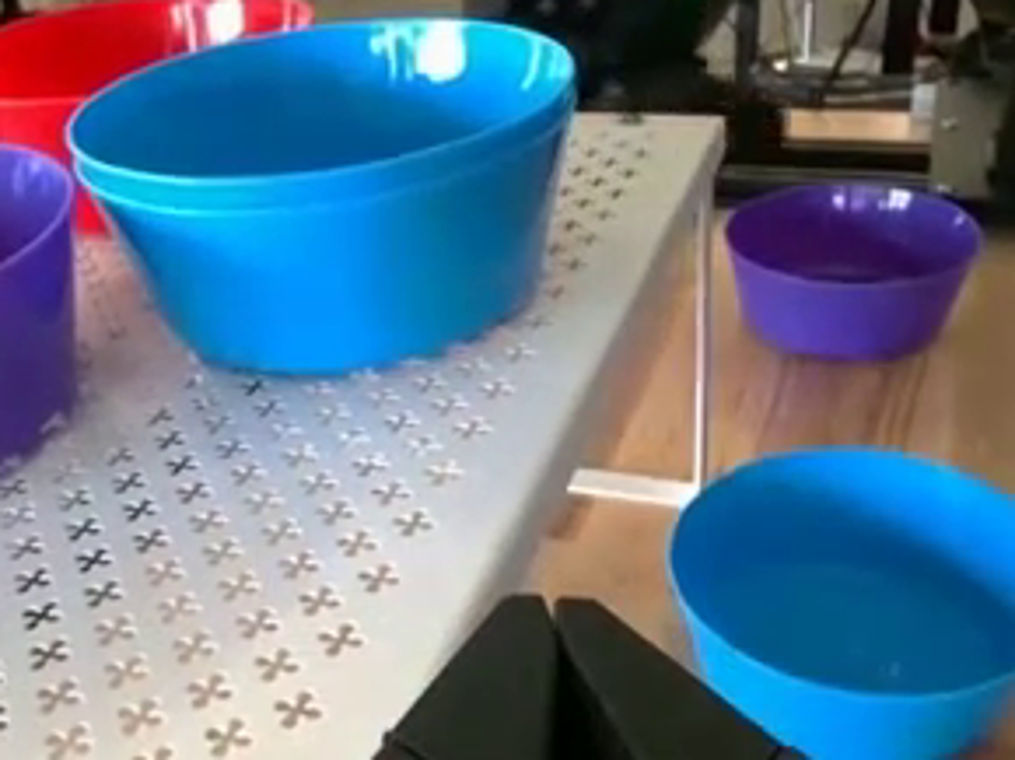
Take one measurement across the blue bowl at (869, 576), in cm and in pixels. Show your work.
Physical span ≈ 11.7 cm
Edge pixels: (723, 481), (1004, 706)
Span in the image = sqrt((1004 - 723)^2 + (706 - 481)^2) = 360 px
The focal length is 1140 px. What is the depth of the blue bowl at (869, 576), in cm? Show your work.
Depth = focal length * physical span / span in the image = 1140 * 11.7 / 360 = 37.0 cm
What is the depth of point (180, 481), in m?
0.241
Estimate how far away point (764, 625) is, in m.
0.395
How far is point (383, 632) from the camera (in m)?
0.198
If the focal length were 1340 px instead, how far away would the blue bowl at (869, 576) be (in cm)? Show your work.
Depth = focal length * physical span / span in the image = 1340 * 11.7 / 360 = 43.5 cm
